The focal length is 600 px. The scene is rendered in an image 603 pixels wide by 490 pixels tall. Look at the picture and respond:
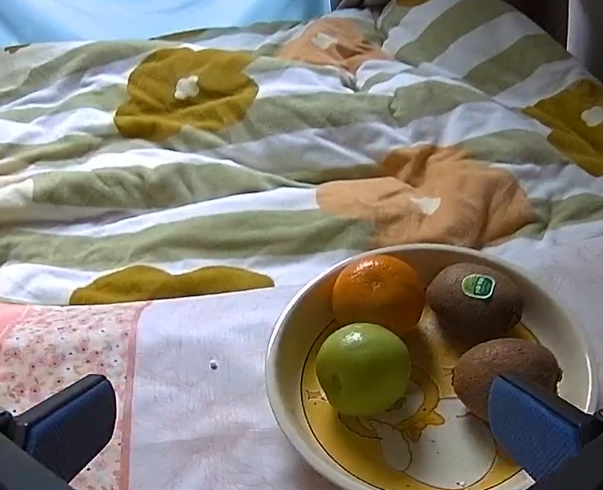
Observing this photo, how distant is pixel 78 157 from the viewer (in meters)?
0.93

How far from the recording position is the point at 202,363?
39.5 centimetres

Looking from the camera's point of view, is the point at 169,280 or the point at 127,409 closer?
the point at 127,409

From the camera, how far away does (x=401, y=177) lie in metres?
0.84

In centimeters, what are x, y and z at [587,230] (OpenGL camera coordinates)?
(37.0, 1.8, -71.3)

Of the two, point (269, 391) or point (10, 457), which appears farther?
point (269, 391)

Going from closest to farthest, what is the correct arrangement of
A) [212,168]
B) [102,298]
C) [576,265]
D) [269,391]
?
1. [269,391]
2. [576,265]
3. [102,298]
4. [212,168]

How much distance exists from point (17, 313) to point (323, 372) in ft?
0.94

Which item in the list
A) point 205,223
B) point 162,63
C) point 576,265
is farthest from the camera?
point 162,63

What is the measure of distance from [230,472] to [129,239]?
0.51 m

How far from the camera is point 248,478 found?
32.7 cm

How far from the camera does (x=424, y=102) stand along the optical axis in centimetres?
91.5

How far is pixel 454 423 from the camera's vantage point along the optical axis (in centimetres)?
33.9

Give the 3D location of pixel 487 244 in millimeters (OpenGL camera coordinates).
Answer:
(238, 1, -744)

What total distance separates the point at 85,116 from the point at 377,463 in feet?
2.87

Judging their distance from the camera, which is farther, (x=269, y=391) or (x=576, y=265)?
(x=576, y=265)

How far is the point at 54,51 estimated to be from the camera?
1.14m

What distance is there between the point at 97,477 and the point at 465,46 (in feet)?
3.35

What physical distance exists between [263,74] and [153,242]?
1.200 ft

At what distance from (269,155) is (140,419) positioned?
57.1 cm

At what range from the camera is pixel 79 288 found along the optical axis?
72.7 centimetres

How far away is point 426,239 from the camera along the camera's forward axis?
28.71 inches

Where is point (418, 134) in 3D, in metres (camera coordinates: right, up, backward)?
(0.177, 0.167, -0.886)
